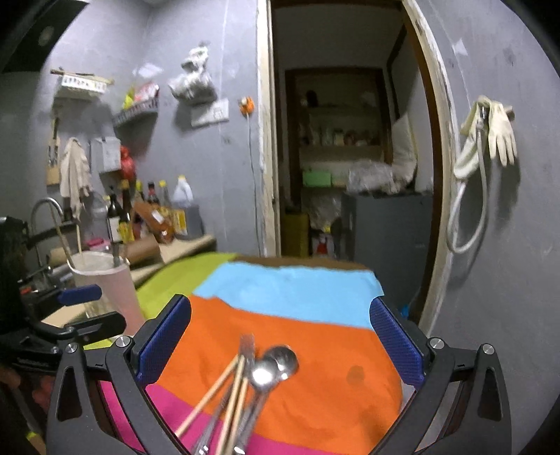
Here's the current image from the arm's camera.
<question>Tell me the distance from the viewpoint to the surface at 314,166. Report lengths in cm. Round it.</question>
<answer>Around 195 cm.</answer>
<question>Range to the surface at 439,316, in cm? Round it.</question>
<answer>Around 70 cm.</answer>
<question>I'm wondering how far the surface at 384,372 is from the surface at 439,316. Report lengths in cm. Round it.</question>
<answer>Around 80 cm.</answer>
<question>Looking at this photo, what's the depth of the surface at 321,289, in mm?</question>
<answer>Around 391 mm.</answer>
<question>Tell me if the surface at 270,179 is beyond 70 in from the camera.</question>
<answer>No.</answer>
